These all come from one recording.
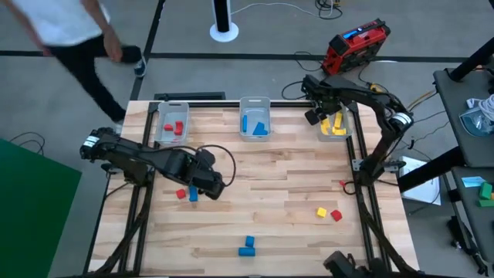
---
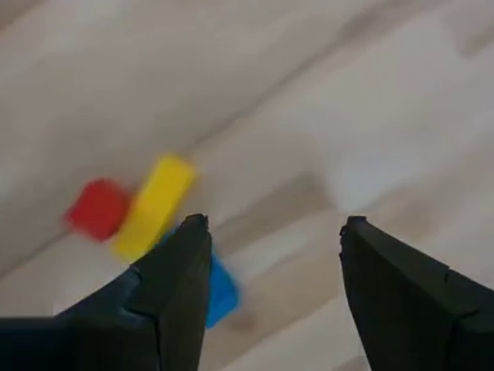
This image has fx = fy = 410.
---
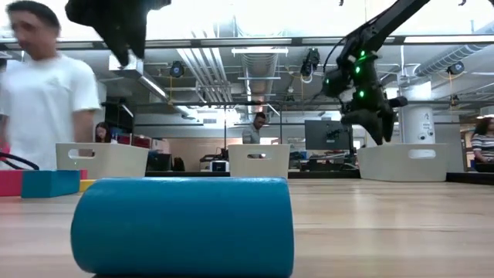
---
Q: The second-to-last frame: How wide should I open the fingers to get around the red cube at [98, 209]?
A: 3 cm
